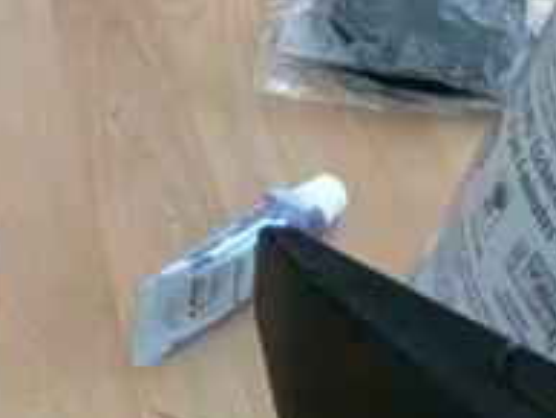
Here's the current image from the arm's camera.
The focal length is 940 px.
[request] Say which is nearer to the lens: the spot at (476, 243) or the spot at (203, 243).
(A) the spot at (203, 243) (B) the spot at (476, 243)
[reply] B
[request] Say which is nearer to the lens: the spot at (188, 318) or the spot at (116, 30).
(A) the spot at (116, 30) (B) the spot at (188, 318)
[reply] B
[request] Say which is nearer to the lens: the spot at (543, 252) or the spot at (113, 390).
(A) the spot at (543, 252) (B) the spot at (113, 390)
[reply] A
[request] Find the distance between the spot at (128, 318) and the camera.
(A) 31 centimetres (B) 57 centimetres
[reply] A
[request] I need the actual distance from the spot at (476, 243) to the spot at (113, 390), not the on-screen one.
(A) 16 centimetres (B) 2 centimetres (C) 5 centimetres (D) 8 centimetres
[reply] A
